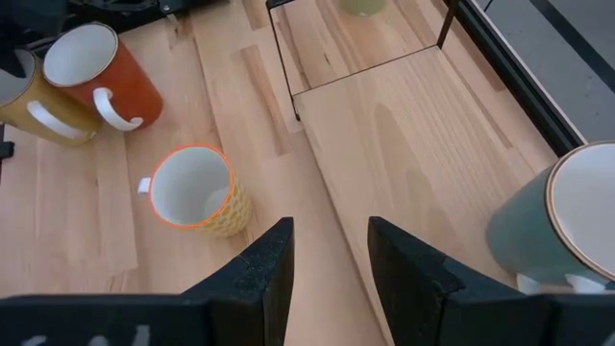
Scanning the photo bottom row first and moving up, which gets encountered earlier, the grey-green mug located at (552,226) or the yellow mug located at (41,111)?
the grey-green mug
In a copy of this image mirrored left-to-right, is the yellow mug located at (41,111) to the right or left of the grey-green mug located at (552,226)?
right
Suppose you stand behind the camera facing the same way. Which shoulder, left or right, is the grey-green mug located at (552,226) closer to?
right
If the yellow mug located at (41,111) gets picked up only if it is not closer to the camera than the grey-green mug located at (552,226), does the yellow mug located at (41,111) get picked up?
yes
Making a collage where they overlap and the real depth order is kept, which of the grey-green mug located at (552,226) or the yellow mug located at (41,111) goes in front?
the grey-green mug
